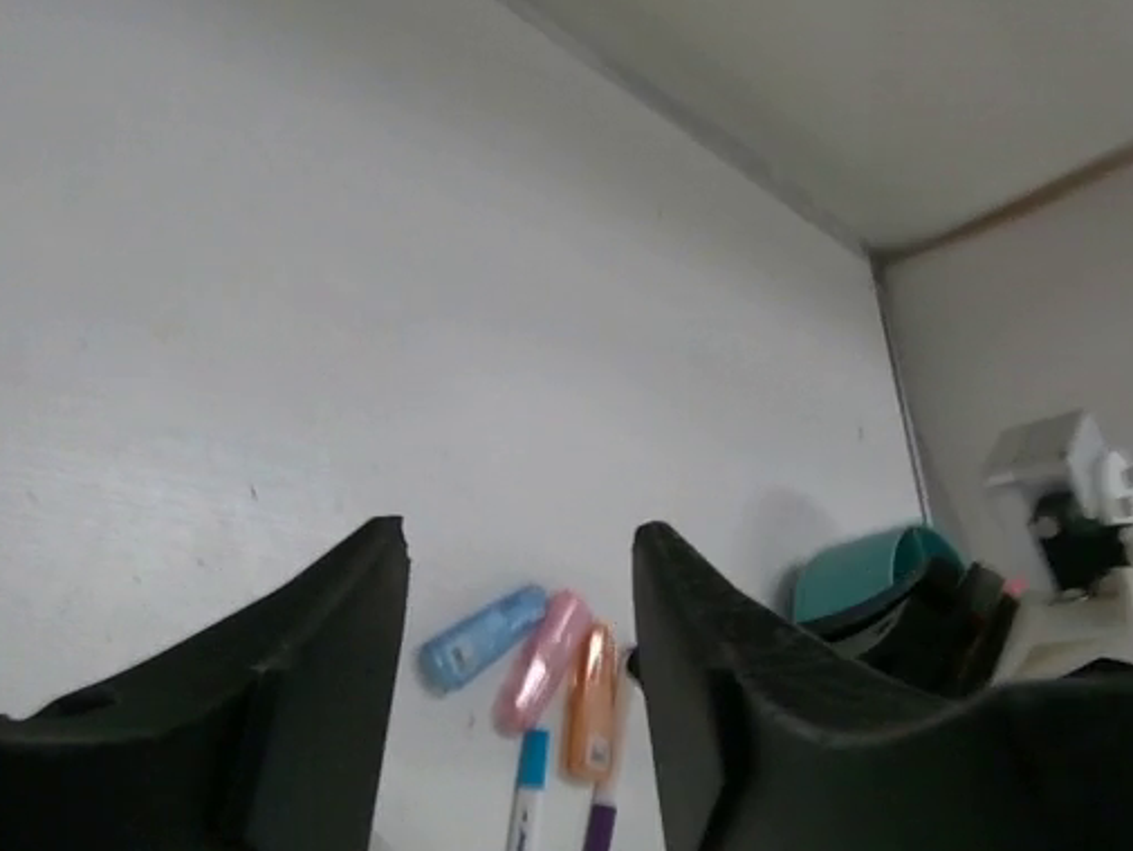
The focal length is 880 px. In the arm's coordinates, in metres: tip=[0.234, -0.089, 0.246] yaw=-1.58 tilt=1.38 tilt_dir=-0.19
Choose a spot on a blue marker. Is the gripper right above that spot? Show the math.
Blue marker: pixel (537, 739)
Spot straight below the gripper: (85, 695)
Error right in the image ≈ 0.217 m
Error up in the image ≈ -0.004 m
Image right, in the arm's axes = (cos(yaw), sin(yaw)) = (cos(-1.58), sin(-1.58)) = (-0.009, -1.000)
Image up, in the arm's axes = (-sin(yaw), cos(yaw)) = (1.000, -0.009)
Move = error right × image right + error up × image up = 0.217 × (-0.009, -1.000) + (-0.004) × (1.000, -0.009) = (-0.006, -0.217) m
Target = tip + move = (0.234, -0.089) + (-0.006, -0.217) = (0.228, -0.306) m
Length of the move = √((-0.006)² + (-0.217)²) = 0.217 m
Lined up (within 0.02 m)? 0.217 ≥ 0.02, so no
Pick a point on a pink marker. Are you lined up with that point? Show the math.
Pink marker: pixel (548, 656)
Spot straight below the gripper: (85, 695)
Error right in the image ≈ 0.220 m
Error up in the image ≈ 0.038 m
Image right, in the arm's axes = (cos(yaw), sin(yaw)) = (cos(-1.58), sin(-1.58)) = (-0.009, -1.000)
Image up, in the arm's axes = (-sin(yaw), cos(yaw)) = (1.000, -0.009)
Move = error right × image right + error up × image up = 0.220 × (-0.009, -1.000) + 0.038 × (1.000, -0.009) = (0.036, -0.220) m
Target = tip + move = (0.234, -0.089) + (0.036, -0.220) = (0.270, -0.309) m
Length of the move = √(0.036² + (-0.220)²) = 0.223 m
Lined up (within 0.02 m)? 0.223 ≥ 0.02, so no
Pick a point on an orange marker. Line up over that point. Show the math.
Orange marker: pixel (597, 668)
Spot straight below the gripper: (85, 695)
Error right in the image ≈ 0.258 m
Error up in the image ≈ 0.036 m
Image right, in the arm's axes = (cos(yaw), sin(yaw)) = (cos(-1.58), sin(-1.58)) = (-0.009, -1.000)
Image up, in the arm's axes = (-sin(yaw), cos(yaw)) = (1.000, -0.009)
Move = error right × image right + error up × image up = 0.258 × (-0.009, -1.000) + 0.036 × (1.000, -0.009) = (0.034, -0.258) m
Target = tip + move = (0.234, -0.089) + (0.034, -0.258) = (0.268, -0.347) m
Length of the move = √(0.034² + (-0.258)²) = 0.260 m
Lined up before the move (within 0.02 m)? 0.260 ≥ 0.02, so no
